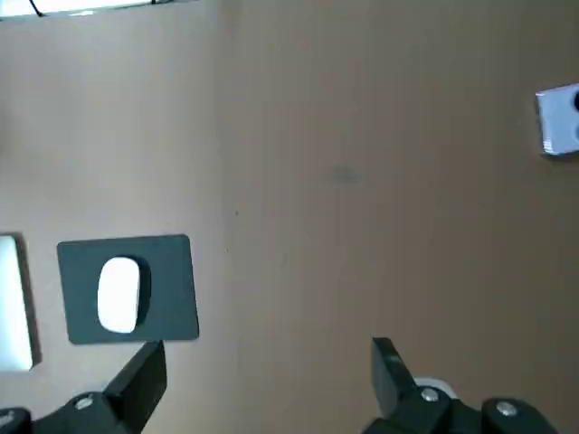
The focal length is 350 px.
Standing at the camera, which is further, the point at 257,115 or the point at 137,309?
the point at 137,309

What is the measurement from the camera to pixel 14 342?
0.55 metres

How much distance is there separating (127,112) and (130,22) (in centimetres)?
12.8

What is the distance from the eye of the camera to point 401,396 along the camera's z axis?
10.5cm

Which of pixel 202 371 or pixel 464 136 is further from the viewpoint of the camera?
pixel 202 371

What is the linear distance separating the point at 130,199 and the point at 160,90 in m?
0.17

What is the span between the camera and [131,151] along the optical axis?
0.51 meters

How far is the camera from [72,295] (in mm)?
539

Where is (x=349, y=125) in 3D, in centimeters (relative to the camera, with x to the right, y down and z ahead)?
(8.3, -13.2, 49.3)

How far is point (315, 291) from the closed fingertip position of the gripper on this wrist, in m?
0.37

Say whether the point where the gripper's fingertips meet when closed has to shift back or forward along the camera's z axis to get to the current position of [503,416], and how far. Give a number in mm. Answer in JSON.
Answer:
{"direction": "back", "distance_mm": 67}

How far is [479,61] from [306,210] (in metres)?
0.31

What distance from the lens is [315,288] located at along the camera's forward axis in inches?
20.29

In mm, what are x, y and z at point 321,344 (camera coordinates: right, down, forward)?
(46, 187, 522)

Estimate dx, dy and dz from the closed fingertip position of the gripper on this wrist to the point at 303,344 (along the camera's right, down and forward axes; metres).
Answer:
(0.028, 0.133, 0.368)

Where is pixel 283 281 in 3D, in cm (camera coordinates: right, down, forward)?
(-1.0, 9.3, 51.7)

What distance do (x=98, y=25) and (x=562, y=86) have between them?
654 mm

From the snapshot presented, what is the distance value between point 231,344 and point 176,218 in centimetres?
20.8

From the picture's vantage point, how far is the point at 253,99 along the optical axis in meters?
0.50

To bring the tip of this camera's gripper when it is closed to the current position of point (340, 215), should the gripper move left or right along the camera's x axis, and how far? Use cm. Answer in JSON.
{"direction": "right", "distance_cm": 8.0}

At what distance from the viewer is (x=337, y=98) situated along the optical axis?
491mm

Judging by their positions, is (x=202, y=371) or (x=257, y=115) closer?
(x=257, y=115)

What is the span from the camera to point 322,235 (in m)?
0.51

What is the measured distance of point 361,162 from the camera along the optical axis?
49.7cm

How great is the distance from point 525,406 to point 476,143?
1.534ft
